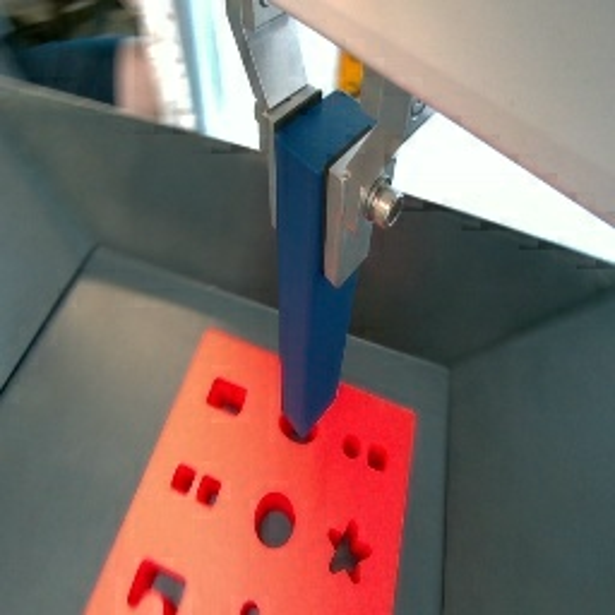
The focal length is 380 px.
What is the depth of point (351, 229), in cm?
12.8
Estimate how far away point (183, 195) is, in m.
0.442
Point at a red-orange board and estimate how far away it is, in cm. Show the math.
Pixel: (195, 539)
Endpoints: (148, 470), (395, 572)
Span in pixels = √((395 − 148)² + (572 − 470)²) = 267 px
Real span ≈ 22.6 cm
Depth = focal length × real span ÷ span in pixels = 380 × 22.6 ÷ 267 = 32.2 cm
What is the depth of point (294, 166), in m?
0.122
